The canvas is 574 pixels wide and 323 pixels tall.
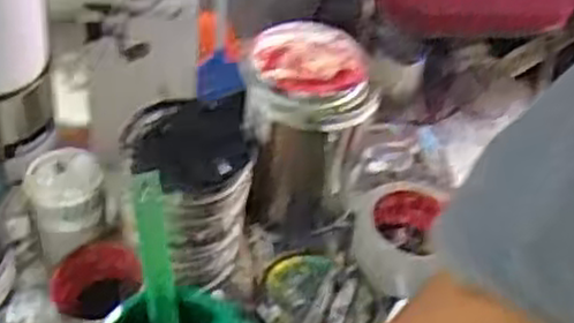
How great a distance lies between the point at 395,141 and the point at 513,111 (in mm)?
1468

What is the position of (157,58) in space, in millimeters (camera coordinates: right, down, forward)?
(-111, -88, 722)

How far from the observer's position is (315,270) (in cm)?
75.9

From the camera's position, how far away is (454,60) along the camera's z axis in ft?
7.292

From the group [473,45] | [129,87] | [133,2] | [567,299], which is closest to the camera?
[567,299]

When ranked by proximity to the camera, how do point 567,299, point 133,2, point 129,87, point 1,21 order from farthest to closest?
point 129,87 → point 133,2 → point 1,21 → point 567,299

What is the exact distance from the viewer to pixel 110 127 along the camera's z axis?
2.570 ft

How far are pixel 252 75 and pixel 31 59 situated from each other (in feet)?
0.599

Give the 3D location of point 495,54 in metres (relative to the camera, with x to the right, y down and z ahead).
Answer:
(0.530, -0.274, 2.270)

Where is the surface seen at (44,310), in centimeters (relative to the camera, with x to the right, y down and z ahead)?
(-16.8, 10.4, 57.5)

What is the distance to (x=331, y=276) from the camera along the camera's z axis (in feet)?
2.477

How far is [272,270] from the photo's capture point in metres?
0.748

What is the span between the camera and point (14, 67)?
646 millimetres

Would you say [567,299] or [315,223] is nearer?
[567,299]

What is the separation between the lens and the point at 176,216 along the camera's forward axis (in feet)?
2.067

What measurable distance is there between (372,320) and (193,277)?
0.519 feet

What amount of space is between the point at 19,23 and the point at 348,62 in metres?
0.276

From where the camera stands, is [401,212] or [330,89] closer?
[330,89]

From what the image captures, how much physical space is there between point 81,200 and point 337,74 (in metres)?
0.236

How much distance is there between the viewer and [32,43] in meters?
0.638

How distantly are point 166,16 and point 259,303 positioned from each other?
0.253 meters

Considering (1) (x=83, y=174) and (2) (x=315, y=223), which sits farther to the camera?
(2) (x=315, y=223)

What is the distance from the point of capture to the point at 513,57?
229.4cm
